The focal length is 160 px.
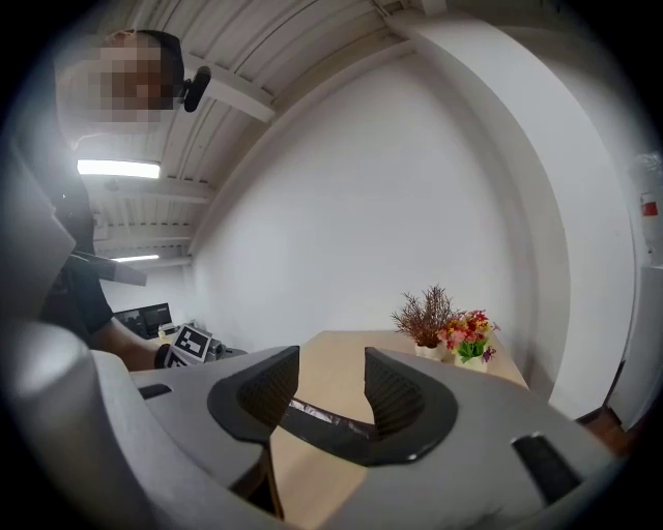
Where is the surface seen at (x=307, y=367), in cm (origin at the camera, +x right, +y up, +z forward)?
(-12.0, -47.2, 63.3)

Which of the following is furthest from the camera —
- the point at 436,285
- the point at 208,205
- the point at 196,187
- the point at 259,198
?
the point at 208,205

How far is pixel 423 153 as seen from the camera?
68.0cm

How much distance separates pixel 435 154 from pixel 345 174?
1.813ft

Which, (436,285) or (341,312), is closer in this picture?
(436,285)

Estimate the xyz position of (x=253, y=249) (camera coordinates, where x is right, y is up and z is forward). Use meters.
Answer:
(-0.836, 0.156, 1.520)

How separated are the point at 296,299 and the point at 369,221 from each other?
2.711 ft

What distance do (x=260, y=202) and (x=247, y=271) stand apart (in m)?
0.770

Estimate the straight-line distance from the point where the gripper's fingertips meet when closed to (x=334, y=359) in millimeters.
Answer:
685

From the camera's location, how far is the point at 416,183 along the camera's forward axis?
0.727m

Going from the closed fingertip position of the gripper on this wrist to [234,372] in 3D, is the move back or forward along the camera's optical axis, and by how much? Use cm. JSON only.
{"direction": "back", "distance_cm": 4.9}

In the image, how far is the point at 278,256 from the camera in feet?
4.337

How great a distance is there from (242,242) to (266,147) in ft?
3.501

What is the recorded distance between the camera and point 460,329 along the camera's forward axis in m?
0.327

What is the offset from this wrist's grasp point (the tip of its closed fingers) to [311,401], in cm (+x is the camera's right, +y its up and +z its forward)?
(-6.5, -39.3, 30.4)

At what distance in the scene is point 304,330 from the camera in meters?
1.225

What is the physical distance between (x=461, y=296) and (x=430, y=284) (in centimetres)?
17.7

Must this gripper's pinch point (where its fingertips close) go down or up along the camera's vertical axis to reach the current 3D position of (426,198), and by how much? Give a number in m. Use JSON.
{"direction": "up", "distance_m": 0.404}

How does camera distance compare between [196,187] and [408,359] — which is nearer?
[408,359]

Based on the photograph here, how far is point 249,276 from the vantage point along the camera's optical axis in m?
1.599

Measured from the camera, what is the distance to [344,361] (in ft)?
2.071

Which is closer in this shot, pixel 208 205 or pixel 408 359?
pixel 408 359

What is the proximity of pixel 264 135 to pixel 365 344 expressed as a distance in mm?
1913

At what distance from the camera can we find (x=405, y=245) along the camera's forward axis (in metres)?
0.796

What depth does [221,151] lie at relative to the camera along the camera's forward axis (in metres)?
1.503

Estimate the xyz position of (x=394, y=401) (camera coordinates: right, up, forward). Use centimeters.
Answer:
(3.4, -7.6, 6.7)

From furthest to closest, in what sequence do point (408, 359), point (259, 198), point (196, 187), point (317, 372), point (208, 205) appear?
point (208, 205) > point (196, 187) > point (259, 198) > point (317, 372) > point (408, 359)
